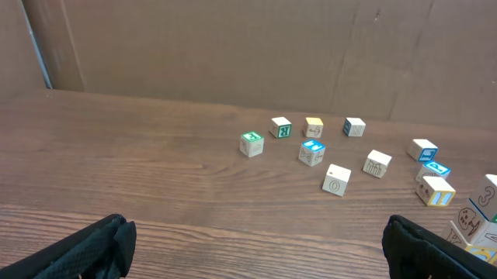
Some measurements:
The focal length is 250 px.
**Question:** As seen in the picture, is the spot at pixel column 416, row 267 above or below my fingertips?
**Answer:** Below.

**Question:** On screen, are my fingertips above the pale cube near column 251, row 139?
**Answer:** No.

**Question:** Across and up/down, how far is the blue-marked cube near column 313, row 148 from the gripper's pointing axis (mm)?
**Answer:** Right by 105 mm and down by 121 mm.

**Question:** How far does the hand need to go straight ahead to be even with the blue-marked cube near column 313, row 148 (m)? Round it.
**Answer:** 0.30 m.

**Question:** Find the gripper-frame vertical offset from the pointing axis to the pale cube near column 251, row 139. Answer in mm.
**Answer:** Down by 112 mm.

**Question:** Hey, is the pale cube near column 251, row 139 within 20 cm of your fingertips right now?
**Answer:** No.

